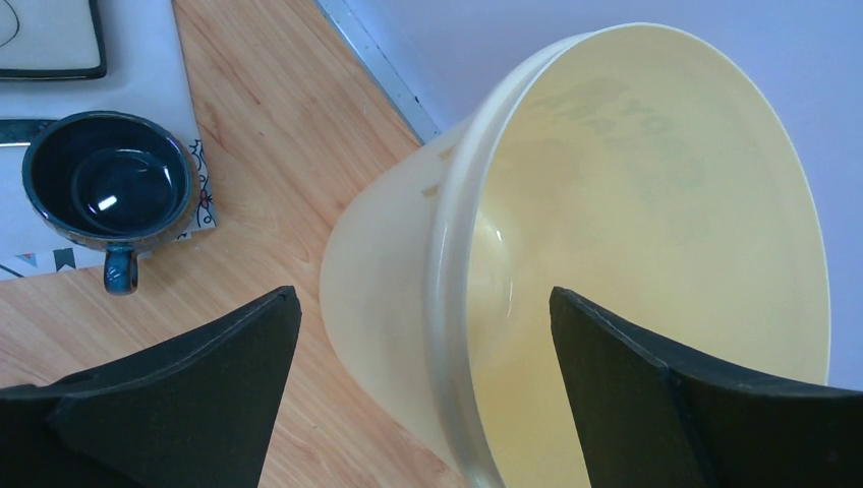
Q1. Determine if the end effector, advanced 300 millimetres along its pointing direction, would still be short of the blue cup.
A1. No.

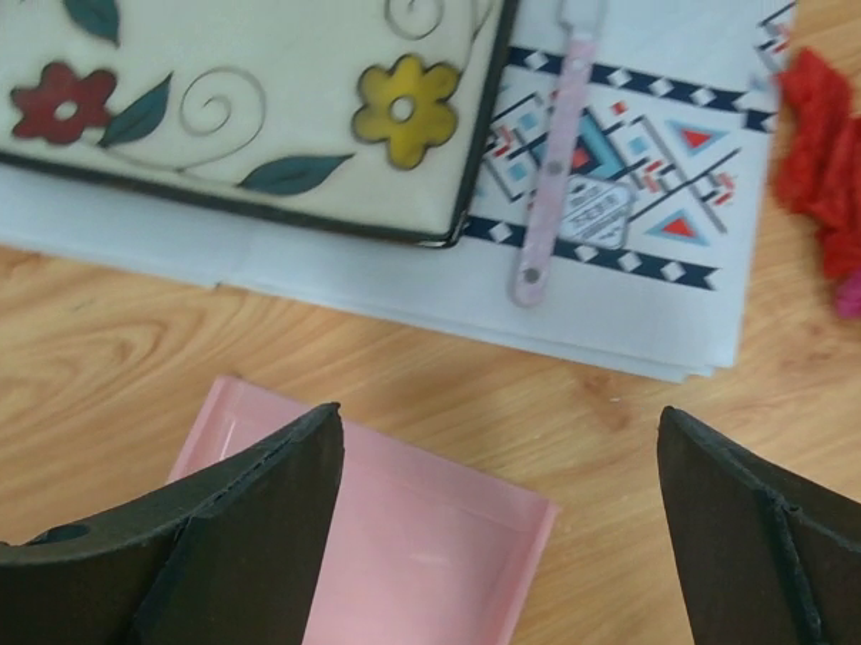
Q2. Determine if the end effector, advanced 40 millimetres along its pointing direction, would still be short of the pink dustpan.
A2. No.

